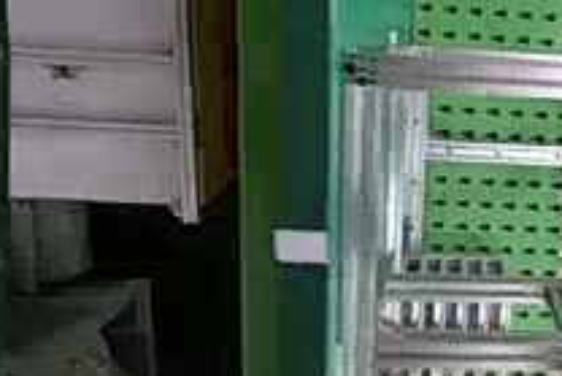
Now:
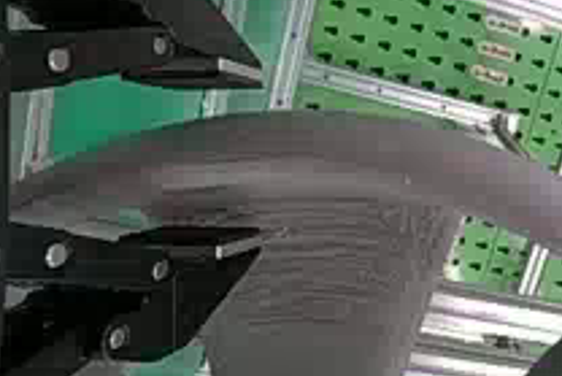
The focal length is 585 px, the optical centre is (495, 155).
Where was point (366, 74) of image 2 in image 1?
[482, 141]
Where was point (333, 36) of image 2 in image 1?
[448, 114]
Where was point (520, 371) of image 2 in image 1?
out of view
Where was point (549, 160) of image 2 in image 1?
out of view
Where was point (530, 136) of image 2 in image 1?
out of view
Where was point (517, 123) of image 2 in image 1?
out of view
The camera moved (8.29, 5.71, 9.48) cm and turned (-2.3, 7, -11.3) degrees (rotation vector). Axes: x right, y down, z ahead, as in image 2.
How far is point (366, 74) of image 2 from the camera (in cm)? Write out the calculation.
Match in image 1: (482, 141)
Lens distortion: small
With the camera's turn undone = (482, 141) rotated by (2.3, -7, 11.3) degrees = (416, 108)
Disparity in x = 416 - 366 = 50 px
Pixels from centre = 416 - 495 = -79 px
Depth = (focal length * move right - pixels from centre * move ahead) / disparity = (585 * 8.29 - (-79) * 9.48) / 50 = (4849.65 - (-748.92)) / 50 = 5598.57 / 50 = 112.0 cm
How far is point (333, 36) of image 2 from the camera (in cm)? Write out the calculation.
Match in image 1: (448, 114)
Lens distortion: small
With the camera's turn undone = (448, 114) rotated by (2.3, -7, 11.3) degrees = (387, 74)
Disparity in x = 387 - 333 = 54 px
Pixels from centre = 387 - 495 = -108 px
Depth = (focal length * move right - pixels from centre * move ahead) / disparity = (585 * 8.29 - (-108) * 9.48) / 54 = (4849.65 - (-1023.84)) / 54 = 5873.49 / 54 = 108.8 cm
